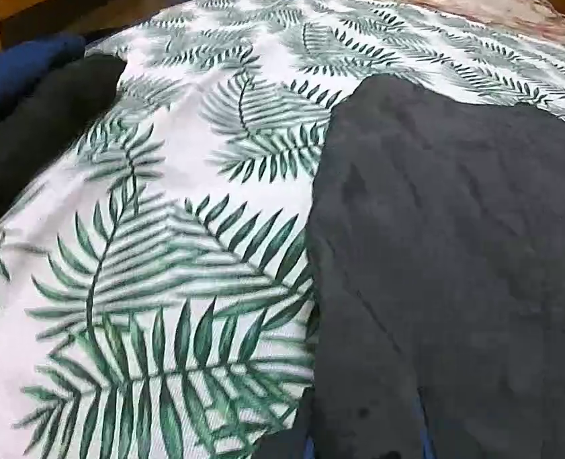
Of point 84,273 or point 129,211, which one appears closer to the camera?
point 84,273

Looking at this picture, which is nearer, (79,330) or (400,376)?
(400,376)

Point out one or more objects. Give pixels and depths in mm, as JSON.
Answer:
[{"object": "dark grey garment", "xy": [548, 266], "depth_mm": 147}]

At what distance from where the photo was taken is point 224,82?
33.9 cm

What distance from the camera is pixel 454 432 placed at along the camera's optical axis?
8.5 centimetres

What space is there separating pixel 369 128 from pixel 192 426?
19.3 cm

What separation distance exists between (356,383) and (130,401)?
2.75 inches

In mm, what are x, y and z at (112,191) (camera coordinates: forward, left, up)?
(211, 92, 23)

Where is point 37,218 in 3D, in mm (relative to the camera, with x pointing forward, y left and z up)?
(187, 127, 11)

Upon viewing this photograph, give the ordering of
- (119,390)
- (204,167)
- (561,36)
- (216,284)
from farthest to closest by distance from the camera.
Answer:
1. (561,36)
2. (204,167)
3. (216,284)
4. (119,390)

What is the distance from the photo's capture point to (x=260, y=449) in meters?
0.087

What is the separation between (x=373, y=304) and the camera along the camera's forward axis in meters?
0.130

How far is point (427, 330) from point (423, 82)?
0.336 metres

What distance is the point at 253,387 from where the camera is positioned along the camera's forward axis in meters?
0.122

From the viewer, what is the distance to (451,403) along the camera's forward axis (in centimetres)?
10.1

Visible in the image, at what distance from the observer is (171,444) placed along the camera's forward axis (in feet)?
0.344

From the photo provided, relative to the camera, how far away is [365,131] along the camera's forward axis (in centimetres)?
23.8
